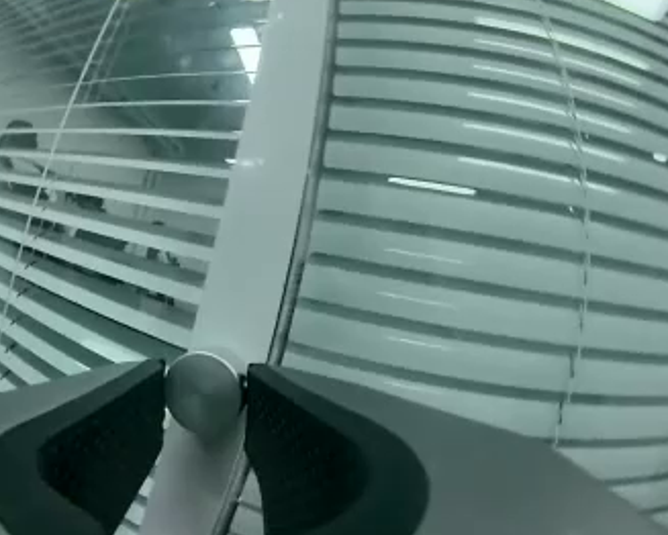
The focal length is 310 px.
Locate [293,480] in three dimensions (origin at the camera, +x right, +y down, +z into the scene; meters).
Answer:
(-0.009, 0.069, 0.093)

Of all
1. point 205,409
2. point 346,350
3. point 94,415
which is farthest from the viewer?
point 346,350

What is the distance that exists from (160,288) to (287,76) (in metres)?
0.13

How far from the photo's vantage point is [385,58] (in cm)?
15.3

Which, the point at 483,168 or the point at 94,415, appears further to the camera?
the point at 483,168

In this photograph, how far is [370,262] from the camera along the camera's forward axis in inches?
5.68

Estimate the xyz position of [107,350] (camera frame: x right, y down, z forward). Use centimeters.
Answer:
(-12.3, 5.3, 14.2)

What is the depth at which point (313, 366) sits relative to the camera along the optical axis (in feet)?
0.46

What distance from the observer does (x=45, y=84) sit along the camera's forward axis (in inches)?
6.20

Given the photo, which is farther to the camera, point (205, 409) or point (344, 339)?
point (344, 339)

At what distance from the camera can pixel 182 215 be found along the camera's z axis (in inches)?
5.96

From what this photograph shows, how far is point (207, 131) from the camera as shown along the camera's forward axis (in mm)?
156

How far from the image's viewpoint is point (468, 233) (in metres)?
0.15

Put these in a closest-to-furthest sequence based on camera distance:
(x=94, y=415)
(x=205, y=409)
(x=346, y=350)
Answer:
(x=94, y=415)
(x=205, y=409)
(x=346, y=350)

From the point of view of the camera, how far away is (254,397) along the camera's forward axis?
0.11 m

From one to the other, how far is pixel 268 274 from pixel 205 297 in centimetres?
2.8

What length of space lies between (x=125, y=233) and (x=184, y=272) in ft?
0.16

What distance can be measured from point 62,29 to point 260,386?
35.8 centimetres

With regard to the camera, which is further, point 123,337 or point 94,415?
point 123,337

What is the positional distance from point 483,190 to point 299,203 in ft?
0.29

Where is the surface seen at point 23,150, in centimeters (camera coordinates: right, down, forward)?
(-24.5, -9.3, 15.2)

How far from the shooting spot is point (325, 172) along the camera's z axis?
0.482 feet

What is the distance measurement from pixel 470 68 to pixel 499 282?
0.11 m
